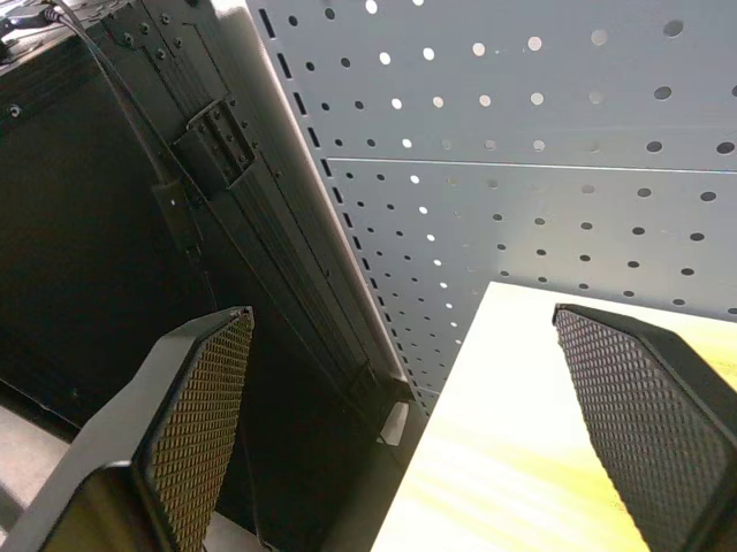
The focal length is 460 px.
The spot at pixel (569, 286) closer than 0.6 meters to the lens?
yes
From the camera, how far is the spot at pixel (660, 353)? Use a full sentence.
Along the camera's viewing axis, the spot at pixel (660, 353) is 7.2 centimeters out.
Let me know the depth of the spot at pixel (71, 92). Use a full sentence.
The estimated depth of the spot at pixel (71, 92) from the camera is 30.9 centimeters.
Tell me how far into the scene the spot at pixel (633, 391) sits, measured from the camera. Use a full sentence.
The distance between the lens and the spot at pixel (633, 391) is 7.6 centimeters.
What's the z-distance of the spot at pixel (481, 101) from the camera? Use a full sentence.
From the viewpoint of this photo, the spot at pixel (481, 101) is 24.4 centimeters away.
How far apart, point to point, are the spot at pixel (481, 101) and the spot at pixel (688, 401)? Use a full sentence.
The spot at pixel (688, 401) lies at a distance from the spot at pixel (481, 101) of about 21.3 centimeters.
